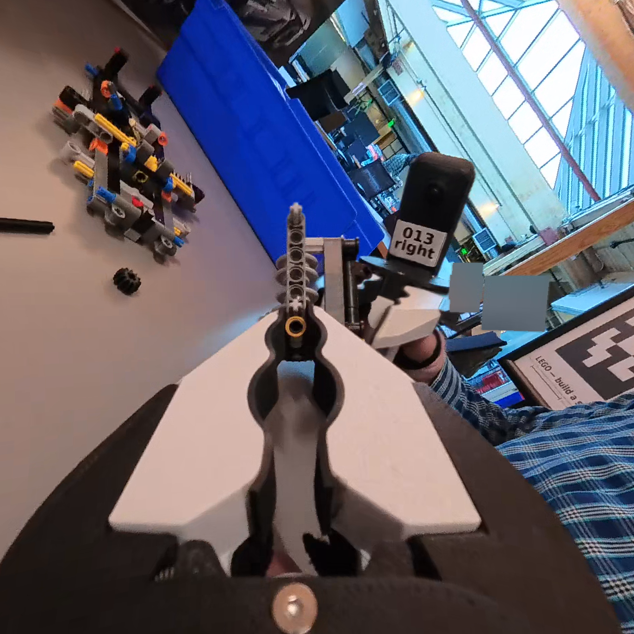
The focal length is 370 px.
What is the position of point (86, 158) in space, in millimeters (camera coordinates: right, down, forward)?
(-133, -90, 217)

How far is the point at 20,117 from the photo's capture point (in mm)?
205

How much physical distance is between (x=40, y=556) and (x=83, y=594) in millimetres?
11

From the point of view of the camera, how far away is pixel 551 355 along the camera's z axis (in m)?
0.727

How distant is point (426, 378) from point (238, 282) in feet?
0.598

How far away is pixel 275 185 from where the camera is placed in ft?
1.305

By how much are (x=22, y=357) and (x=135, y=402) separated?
0.046 m

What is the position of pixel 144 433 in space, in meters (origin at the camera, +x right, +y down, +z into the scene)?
(-0.037, 0.025, 0.077)

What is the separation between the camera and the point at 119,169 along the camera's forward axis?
24.0cm

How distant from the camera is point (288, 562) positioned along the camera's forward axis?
0.181 metres

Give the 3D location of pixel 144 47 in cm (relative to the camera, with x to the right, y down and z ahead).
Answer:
(-20.1, -30.8, 45.2)

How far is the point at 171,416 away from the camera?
0.267ft

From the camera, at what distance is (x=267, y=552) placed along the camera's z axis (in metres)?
0.171

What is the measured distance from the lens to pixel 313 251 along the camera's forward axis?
0.545 ft

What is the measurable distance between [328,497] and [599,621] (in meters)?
0.041

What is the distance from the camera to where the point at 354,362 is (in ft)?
0.336

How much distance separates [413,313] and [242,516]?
0.152 metres
